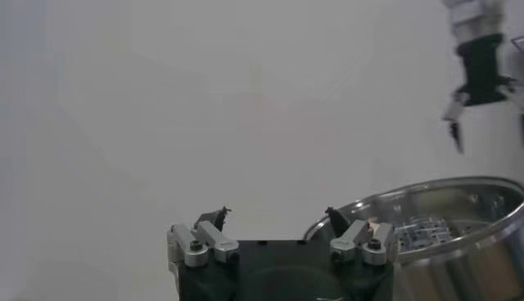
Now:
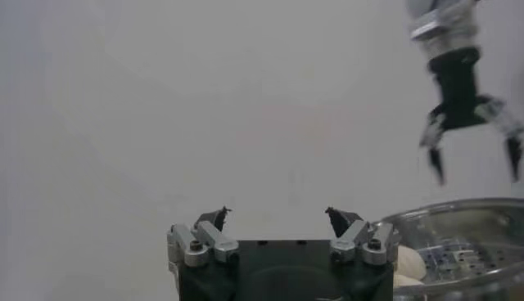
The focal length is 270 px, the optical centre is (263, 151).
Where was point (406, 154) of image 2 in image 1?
[386, 139]
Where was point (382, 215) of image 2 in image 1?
[361, 196]
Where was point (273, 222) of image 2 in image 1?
[256, 205]
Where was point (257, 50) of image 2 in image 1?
[240, 33]
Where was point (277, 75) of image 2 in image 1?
[260, 59]
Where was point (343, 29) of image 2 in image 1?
[327, 13]
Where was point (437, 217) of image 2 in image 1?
[412, 197]
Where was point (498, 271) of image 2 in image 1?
[460, 238]
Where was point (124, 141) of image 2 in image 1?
[102, 125]
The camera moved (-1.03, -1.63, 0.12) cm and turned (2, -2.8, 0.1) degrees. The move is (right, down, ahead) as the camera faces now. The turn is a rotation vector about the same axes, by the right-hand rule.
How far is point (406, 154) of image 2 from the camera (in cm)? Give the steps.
In image 1: (386, 139)
Lens distortion: small
Corrected for the turn = (386, 139) rotated by (-2, 2.8, -0.1) degrees = (402, 148)
Disparity in y = 148 - 154 = -6 px, too small to triangulate
Depth by eye ~ 73.5 cm
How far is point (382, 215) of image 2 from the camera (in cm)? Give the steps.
In image 1: (361, 196)
Lens distortion: small
Corrected for the turn = (361, 196) rotated by (-2, 2.8, -0.1) degrees = (377, 207)
Disparity in y = 207 - 215 = -8 px, too small to triangulate
Depth by eye ~ 70.1 cm
